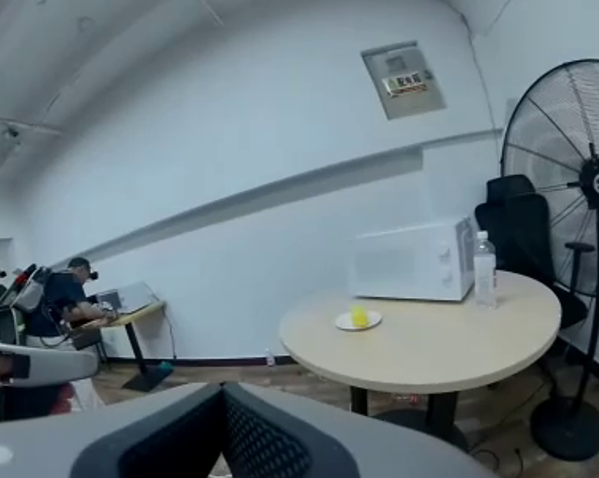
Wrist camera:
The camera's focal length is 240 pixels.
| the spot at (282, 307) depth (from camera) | 192 centimetres. |
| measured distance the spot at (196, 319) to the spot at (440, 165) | 236 centimetres. |
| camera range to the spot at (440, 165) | 168 centimetres. |
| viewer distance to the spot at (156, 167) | 185 centimetres. |
